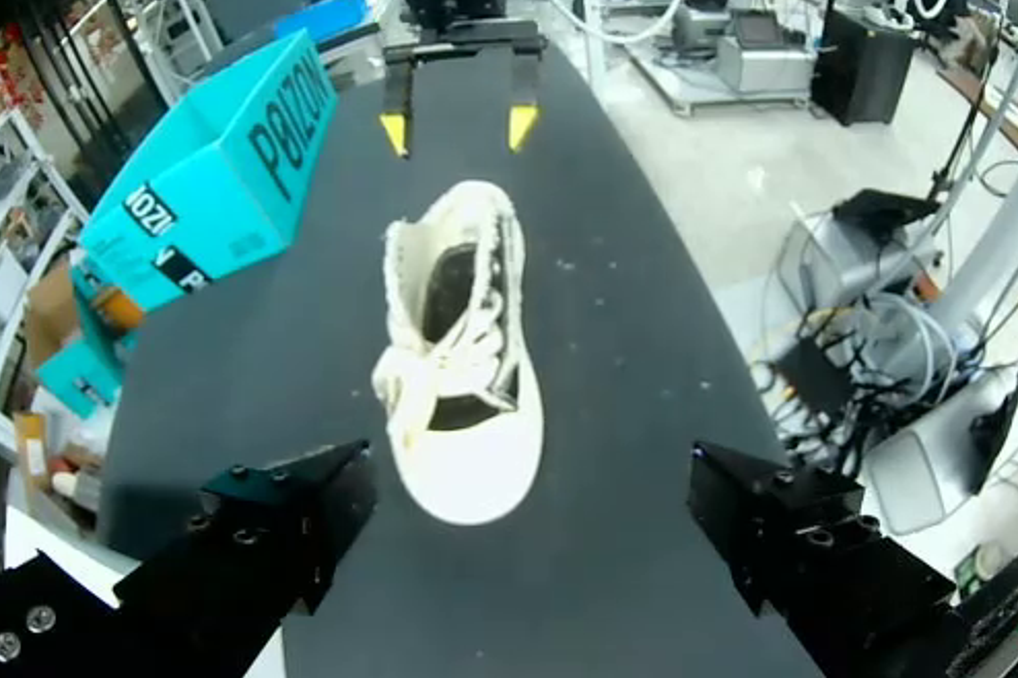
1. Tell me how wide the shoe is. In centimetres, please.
9.0
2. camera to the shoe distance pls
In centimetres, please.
23.3
